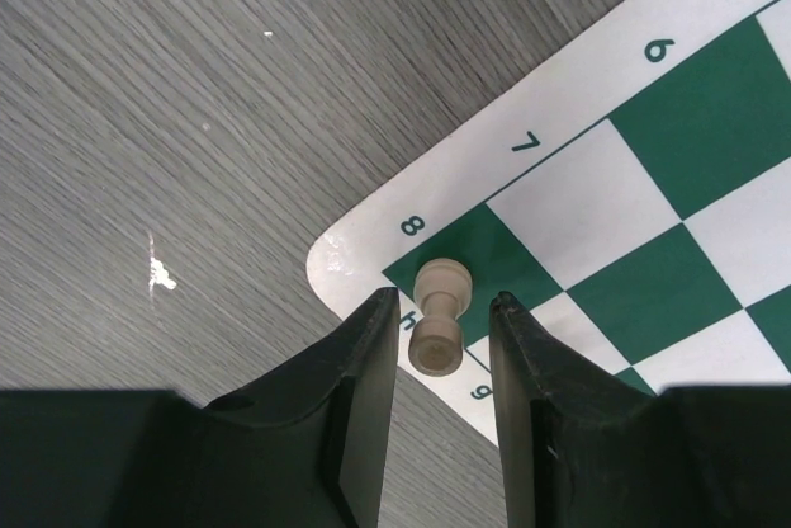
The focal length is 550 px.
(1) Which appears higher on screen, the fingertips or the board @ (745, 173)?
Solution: the board @ (745, 173)
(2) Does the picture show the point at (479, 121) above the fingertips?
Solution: yes
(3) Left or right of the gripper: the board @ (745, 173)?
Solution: right
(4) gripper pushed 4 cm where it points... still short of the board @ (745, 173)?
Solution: no
